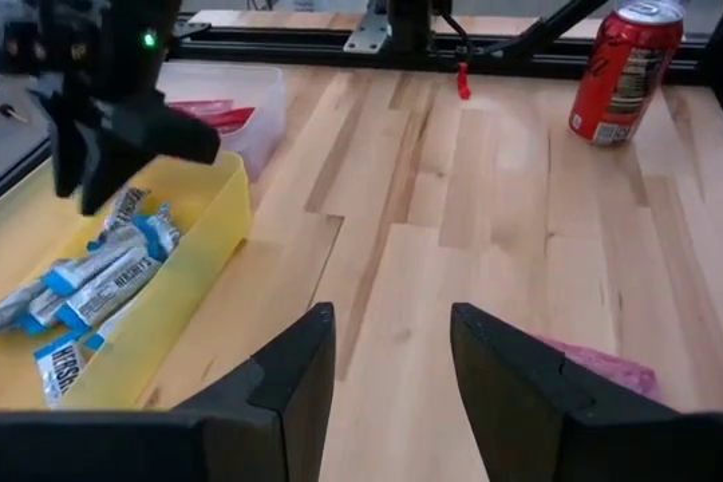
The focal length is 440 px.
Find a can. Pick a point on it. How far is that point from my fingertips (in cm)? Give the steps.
Where the fingertips would meet: pixel (394, 321), depth ≈ 11.0 cm
Can: pixel (640, 32), depth ≈ 35.9 cm
Forward = object depth − fingertip depth = 35.9 − 11.0 = 24.9 cm
Right of the fingertips ≈ 22.9 cm
Down from the fingertips ≈ -19.7 cm
Total distance = √(forward² + right² + down²) = √(24.9² + 22.9² + (-19.7)²) = 39.1 cm
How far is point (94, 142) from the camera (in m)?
0.285
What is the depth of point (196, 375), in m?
0.308
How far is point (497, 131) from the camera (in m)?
0.471
